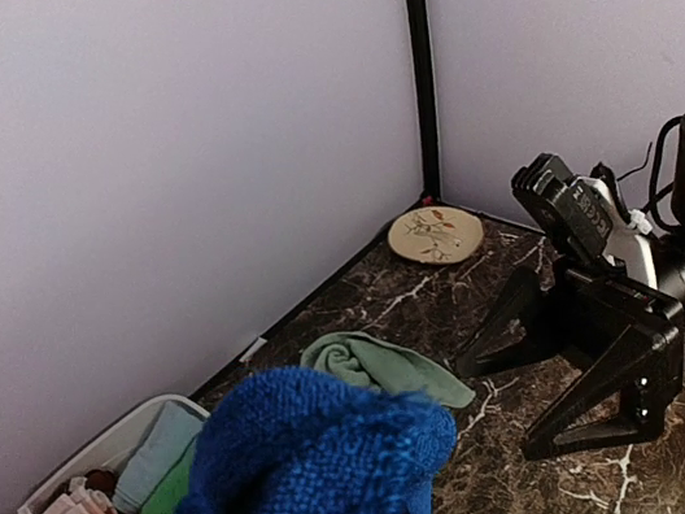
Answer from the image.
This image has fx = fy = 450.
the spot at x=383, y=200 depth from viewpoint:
97 centimetres
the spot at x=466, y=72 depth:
86 centimetres
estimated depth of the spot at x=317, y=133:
76 centimetres
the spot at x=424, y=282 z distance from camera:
82 centimetres
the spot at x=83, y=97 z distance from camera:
44 centimetres
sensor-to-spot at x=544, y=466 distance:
49 centimetres
